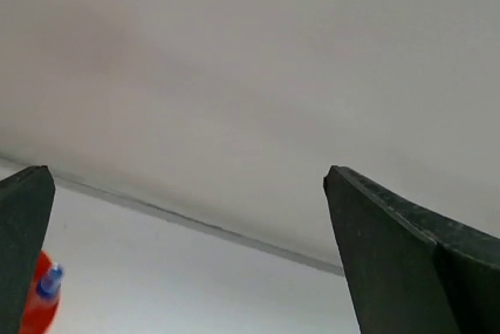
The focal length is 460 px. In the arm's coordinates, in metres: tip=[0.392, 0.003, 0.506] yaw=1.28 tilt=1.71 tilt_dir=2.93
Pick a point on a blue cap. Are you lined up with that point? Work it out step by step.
Blue cap: at (48, 287)
Spot straight below the gripper: below the picture
Gap right in the picture ≈ 0.018 m
Gap up in the picture ≈ 0.150 m
Picture right, in the arm's axes = (cos(yaw), sin(yaw)) = (cos(1.28), sin(1.28)) = (0.287, 0.958)
Picture up, in the arm's axes = (-sin(yaw), cos(yaw)) = (-0.958, 0.287)
Move = gap right × picture right + gap up × picture up = 0.018 × (0.287, 0.958) + 0.150 × (-0.958, 0.287) = (-0.139, 0.060) m
Goal = tip + move = (0.392, 0.003) + (-0.139, 0.060) = (0.253, 0.063) m
Length of the move = √((-0.139)² + 0.060²) = 0.151 m
Lined up (within 0.02 m)? 0.151 ≥ 0.02, so no
